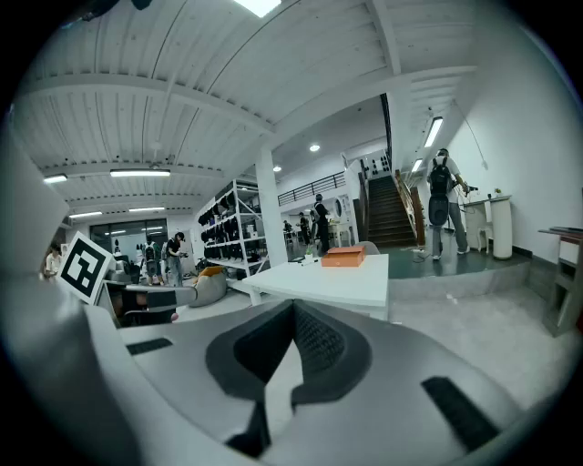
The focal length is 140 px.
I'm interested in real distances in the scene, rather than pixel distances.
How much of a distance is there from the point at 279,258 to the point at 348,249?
5.386 ft

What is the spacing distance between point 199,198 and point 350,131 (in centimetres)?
781.3

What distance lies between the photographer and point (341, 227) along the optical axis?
12.235 ft

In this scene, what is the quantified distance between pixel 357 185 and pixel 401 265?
320.0cm

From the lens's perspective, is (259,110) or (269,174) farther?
(269,174)

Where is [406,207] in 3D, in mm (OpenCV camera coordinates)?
(3634, -800, 3684)

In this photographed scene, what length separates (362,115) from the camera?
492.4 centimetres

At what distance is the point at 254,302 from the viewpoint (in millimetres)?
883

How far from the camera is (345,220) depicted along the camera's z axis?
12.691ft

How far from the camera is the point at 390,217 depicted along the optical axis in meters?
3.809

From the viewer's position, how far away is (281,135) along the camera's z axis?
6.945ft

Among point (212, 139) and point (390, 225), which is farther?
point (390, 225)

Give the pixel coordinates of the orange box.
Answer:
[342, 257]

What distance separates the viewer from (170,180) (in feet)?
9.656

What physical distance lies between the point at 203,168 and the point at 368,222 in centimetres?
501.0

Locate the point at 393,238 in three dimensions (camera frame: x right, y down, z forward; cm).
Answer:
(263.8, 16.6, 321.2)

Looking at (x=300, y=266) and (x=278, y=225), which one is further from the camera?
(x=278, y=225)

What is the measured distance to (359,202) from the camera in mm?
3352
